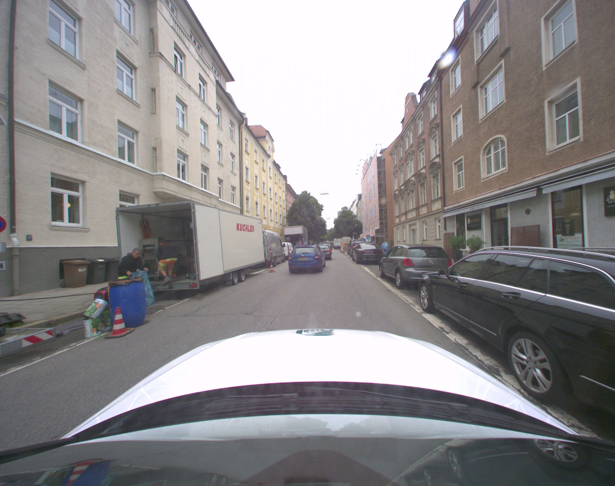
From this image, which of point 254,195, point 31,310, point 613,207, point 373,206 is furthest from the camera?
point 373,206

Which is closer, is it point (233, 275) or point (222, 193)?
point (233, 275)

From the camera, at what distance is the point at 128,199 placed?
13329mm

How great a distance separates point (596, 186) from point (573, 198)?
1637 millimetres

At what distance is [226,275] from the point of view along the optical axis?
8867 millimetres

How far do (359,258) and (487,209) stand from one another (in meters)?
7.87

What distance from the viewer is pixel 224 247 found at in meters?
8.39

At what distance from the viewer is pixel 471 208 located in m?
14.0

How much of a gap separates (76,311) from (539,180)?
1639 centimetres

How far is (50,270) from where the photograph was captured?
8.65 metres

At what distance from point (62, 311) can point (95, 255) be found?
5747 mm

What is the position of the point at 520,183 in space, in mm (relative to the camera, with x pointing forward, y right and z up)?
(10427, 9474, 2607)

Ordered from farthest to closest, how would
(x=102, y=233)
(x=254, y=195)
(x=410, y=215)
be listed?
(x=254, y=195) > (x=410, y=215) > (x=102, y=233)

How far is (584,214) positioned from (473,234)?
6378 millimetres

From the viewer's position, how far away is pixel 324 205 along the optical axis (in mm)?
78547

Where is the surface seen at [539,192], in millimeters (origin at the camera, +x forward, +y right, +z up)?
(9708, 9599, 2063)

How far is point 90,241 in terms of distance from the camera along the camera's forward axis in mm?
10223

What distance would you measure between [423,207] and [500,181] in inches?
402

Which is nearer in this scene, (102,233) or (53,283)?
(53,283)

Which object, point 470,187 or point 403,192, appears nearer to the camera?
point 470,187

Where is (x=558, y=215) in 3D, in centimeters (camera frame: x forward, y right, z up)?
(912, 979, 102)

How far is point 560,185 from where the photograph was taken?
849cm

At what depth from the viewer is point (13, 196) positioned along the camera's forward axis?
7.78 m
